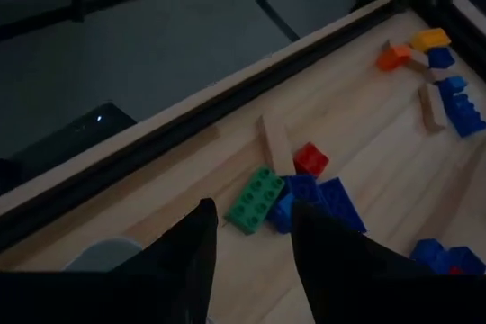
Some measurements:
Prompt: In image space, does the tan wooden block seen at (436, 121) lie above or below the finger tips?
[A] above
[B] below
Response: [A] above

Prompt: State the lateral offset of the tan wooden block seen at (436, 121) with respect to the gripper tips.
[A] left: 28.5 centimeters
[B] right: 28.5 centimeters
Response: [B] right: 28.5 centimeters

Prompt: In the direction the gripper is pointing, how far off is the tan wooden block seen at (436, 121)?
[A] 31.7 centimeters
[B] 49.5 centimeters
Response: [A] 31.7 centimeters

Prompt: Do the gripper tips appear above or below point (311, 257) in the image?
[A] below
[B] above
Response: [B] above

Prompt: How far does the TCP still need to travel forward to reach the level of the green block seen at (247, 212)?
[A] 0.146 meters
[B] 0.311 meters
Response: [A] 0.146 meters

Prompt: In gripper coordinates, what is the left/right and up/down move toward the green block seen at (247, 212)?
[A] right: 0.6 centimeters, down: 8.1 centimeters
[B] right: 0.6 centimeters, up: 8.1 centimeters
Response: [A] right: 0.6 centimeters, down: 8.1 centimeters

